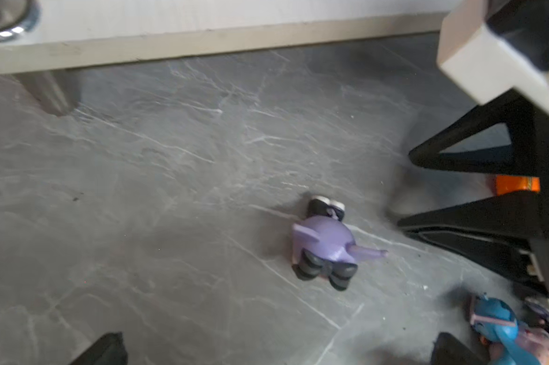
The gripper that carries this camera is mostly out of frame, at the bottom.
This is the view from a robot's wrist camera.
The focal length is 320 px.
1. quick check: the fallen imp at pixel (321, 244) left or right of the tool tip
[1] right [2] left
[1]
2. What's the distance to the fallen imp at pixel (321, 244) from the camera position?
[1] 164 mm [2] 341 mm [3] 1472 mm [4] 708 mm
[1]
